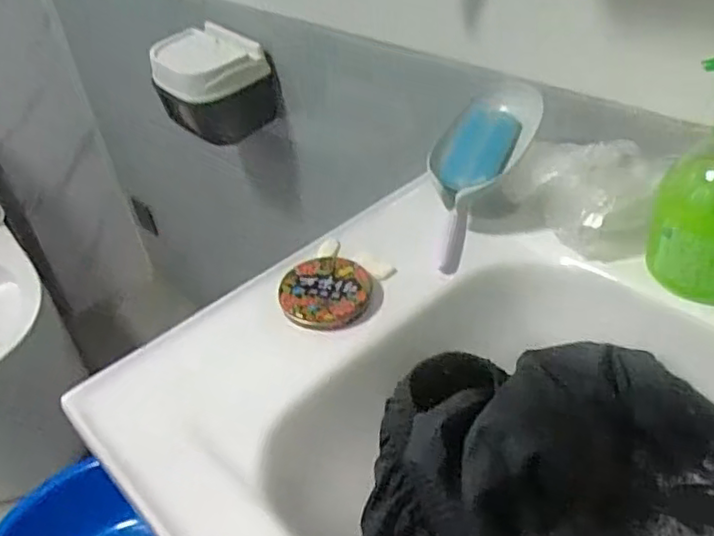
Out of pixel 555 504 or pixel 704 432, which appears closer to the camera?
pixel 555 504

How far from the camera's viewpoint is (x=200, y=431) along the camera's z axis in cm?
46.8

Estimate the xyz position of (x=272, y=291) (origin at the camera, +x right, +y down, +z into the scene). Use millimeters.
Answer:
(-66, 18, 519)

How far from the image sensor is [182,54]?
0.888 metres

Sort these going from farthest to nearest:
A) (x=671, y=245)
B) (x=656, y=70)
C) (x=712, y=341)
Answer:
(x=656, y=70) → (x=712, y=341) → (x=671, y=245)

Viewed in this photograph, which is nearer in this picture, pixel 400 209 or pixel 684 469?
pixel 684 469

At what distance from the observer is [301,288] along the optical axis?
20.32 inches

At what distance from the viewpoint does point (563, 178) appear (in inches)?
20.69

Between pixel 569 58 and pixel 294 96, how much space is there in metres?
0.442

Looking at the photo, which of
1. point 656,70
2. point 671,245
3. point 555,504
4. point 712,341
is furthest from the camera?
point 656,70

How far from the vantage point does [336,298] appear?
506 millimetres

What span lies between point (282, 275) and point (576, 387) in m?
0.241

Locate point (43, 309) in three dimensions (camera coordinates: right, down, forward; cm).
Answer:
(-56.8, 7.5, 120.6)

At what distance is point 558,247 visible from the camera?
1.850 ft

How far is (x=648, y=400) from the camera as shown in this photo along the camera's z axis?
48.7cm

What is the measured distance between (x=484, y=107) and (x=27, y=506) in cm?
78.4

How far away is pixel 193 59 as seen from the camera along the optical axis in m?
0.883

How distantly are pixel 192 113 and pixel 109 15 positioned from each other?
78.0 centimetres

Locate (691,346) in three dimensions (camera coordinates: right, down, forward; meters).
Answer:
(0.267, 0.063, 0.531)

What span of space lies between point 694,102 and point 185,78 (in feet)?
1.965

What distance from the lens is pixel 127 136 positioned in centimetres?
163.7

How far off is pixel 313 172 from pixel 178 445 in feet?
2.040

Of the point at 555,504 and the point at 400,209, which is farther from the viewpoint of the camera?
the point at 400,209
